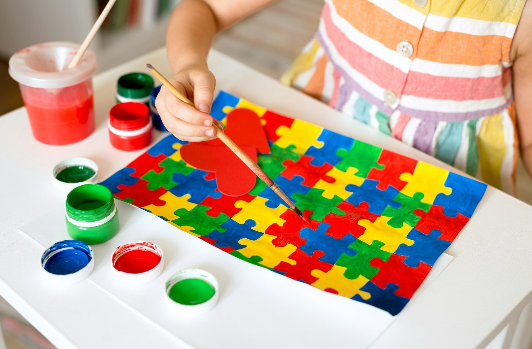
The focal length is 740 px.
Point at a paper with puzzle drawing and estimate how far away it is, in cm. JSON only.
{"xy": [339, 198], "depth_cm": 60.8}
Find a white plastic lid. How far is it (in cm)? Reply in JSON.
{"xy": [52, 65], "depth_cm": 65.0}
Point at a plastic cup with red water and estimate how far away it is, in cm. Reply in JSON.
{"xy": [56, 90], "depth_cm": 61.8}
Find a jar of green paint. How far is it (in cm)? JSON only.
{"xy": [91, 214], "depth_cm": 54.3}
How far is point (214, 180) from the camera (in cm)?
61.8
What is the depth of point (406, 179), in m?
0.627
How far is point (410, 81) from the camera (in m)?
0.673
